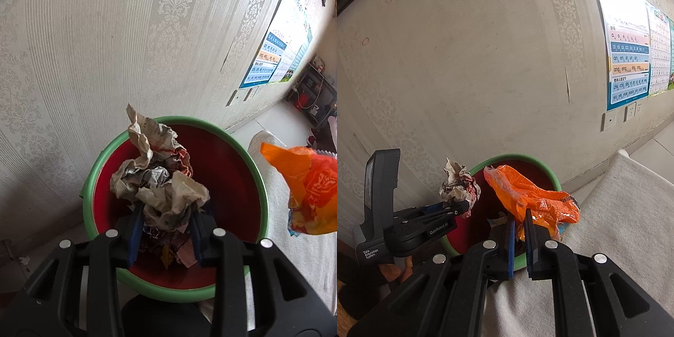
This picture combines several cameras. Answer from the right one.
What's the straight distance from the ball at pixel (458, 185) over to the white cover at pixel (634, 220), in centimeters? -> 31.0
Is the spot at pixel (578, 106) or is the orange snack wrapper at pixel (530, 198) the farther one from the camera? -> spot at pixel (578, 106)
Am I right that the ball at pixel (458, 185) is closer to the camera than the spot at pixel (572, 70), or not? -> yep
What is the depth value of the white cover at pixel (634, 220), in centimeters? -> 19.8
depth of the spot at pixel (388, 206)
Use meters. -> 0.116
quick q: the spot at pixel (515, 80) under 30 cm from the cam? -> nope
